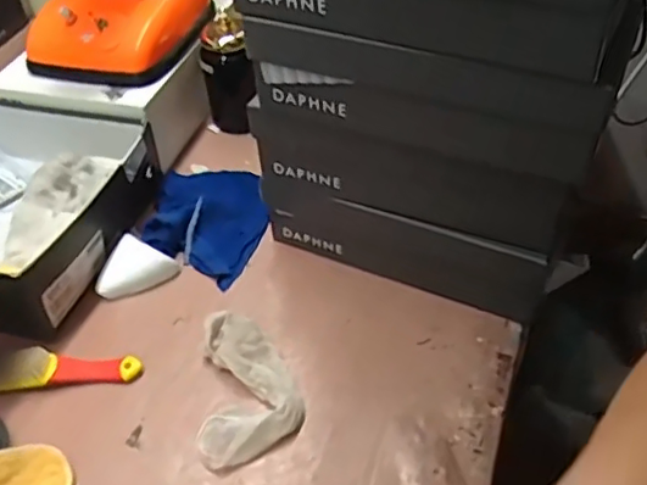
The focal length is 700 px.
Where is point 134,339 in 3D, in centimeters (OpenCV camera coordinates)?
(-19.0, 9.6, 71.7)

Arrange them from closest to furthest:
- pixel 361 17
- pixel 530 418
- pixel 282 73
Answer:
pixel 361 17 < pixel 282 73 < pixel 530 418

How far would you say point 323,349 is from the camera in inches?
28.69

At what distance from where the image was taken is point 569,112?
1.631 feet

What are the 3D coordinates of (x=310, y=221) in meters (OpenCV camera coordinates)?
(-0.014, -0.023, 0.739)

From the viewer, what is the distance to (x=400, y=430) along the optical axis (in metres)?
0.63

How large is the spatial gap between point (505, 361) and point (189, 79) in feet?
1.73

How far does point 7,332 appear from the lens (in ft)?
2.36

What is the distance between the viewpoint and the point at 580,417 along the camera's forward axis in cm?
95.7

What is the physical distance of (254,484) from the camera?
601 mm

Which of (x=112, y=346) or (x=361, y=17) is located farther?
(x=112, y=346)

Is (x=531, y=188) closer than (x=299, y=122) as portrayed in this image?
Yes

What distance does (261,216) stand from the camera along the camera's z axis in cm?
78.3

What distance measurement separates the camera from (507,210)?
602mm

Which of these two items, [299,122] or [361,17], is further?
[299,122]

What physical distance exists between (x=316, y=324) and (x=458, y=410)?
0.593 ft

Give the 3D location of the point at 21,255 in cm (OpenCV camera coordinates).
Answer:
(-33.0, 1.3, 77.1)

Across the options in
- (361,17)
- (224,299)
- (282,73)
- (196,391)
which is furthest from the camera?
(224,299)

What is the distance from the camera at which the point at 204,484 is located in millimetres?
606

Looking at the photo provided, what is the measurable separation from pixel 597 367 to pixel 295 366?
0.60 meters

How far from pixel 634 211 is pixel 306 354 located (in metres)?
0.68

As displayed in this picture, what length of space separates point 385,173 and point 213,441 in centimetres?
28.0

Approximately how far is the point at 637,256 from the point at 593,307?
0.11m
